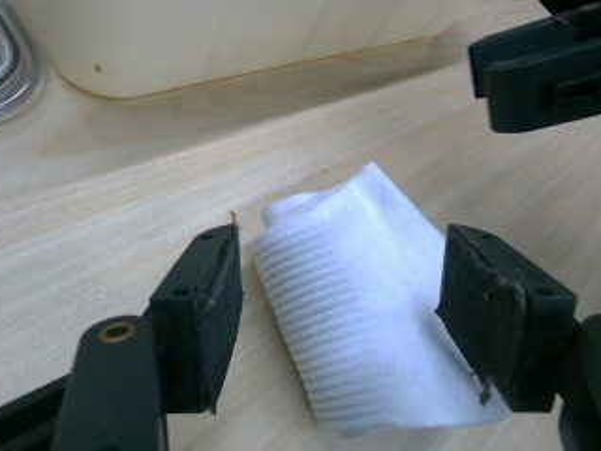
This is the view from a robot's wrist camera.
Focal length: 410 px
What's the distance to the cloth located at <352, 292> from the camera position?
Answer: around 13.7 centimeters
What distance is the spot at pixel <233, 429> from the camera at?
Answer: around 13.7 centimeters
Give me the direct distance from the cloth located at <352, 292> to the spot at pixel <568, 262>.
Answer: around 19.3 centimeters
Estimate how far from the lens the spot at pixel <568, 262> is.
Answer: around 25.4 centimeters
